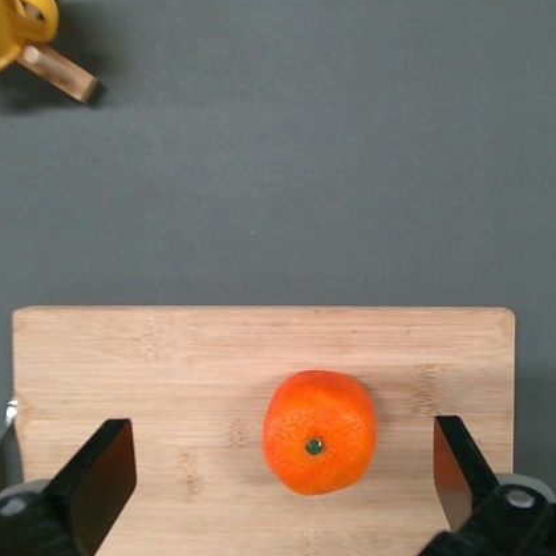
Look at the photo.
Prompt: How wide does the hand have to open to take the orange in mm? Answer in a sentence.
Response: To fit around the orange, the fingers should spread 65mm.

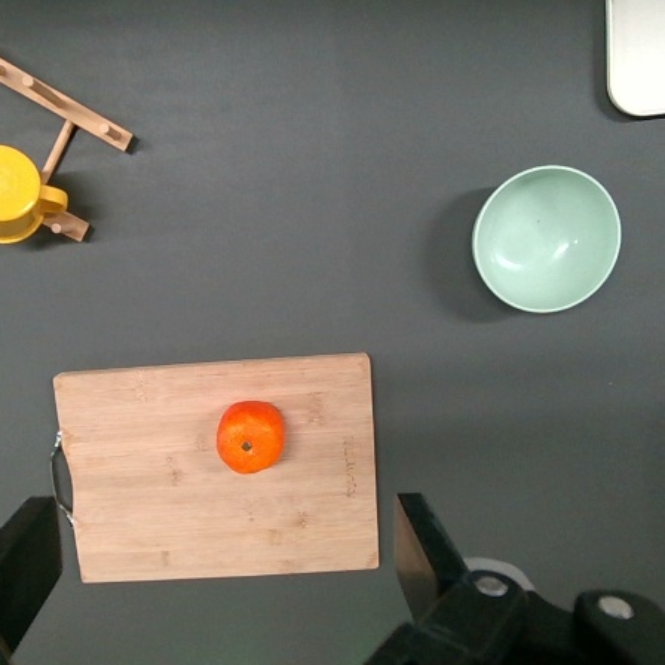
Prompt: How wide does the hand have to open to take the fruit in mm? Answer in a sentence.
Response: To fit around the fruit, the fingers should spread 66mm.

